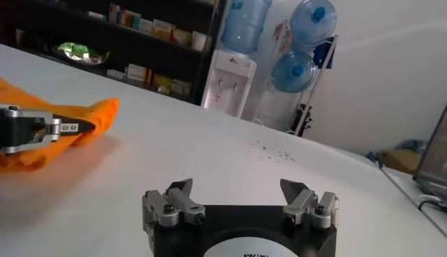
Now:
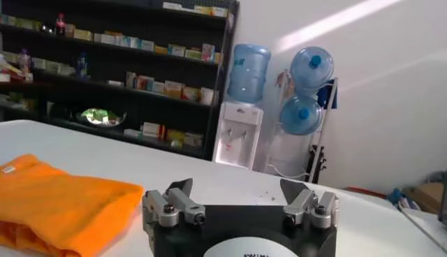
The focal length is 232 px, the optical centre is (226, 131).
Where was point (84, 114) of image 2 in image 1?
[61, 48]
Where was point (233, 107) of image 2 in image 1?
[226, 56]
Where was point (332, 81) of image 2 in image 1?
[332, 38]
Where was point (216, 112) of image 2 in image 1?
[207, 59]
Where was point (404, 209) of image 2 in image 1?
[383, 168]
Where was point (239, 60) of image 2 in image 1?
[238, 3]
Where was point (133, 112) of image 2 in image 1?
[116, 51]
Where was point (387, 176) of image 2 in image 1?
[365, 140]
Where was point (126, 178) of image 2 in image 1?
hidden
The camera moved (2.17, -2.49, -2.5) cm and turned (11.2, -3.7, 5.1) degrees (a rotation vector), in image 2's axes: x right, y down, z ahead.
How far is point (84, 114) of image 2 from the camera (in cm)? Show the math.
Match in image 1: (61, 48)
Lens distortion: small
Corrected for the turn = (61, 48) rotated by (-11.2, 3.7, -5.1) degrees = (85, 112)
Disparity in y = 112 − 114 = -2 px, too small to triangulate
Depth ≈ 186.1 cm
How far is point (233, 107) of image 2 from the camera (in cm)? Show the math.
Match in image 1: (226, 56)
Lens distortion: small
Corrected for the turn = (226, 56) rotated by (-11.2, 3.7, -5.1) degrees = (236, 103)
Disparity in y = 103 − 107 = -4 px, too small to triangulate
Depth ≈ 157.2 cm
